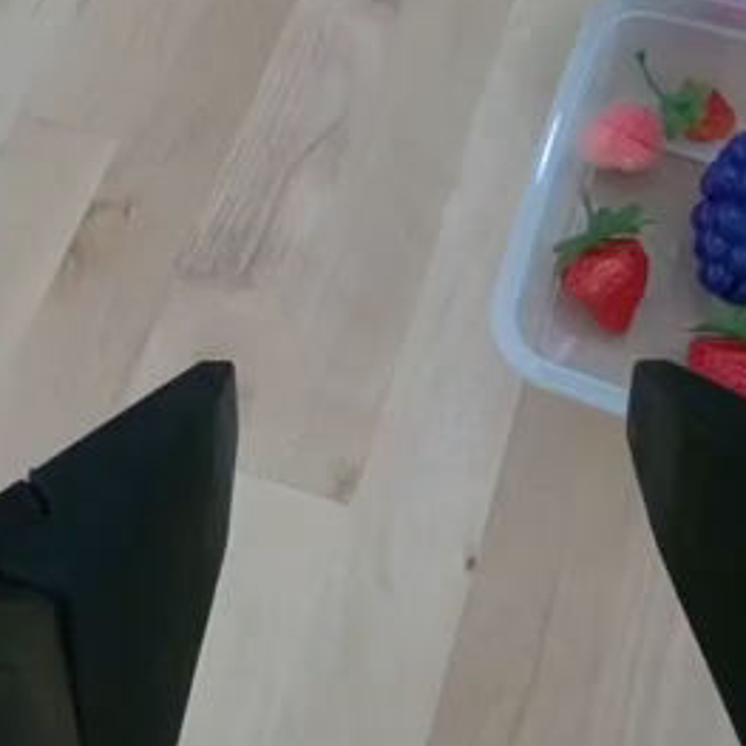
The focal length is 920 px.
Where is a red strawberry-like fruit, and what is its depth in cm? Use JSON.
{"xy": [605, 265], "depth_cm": 32.7}
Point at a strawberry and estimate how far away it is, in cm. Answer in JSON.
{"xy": [736, 350], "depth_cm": 31.0}
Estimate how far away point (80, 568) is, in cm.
6.2
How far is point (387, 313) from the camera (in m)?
0.356
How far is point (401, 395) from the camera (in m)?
0.342
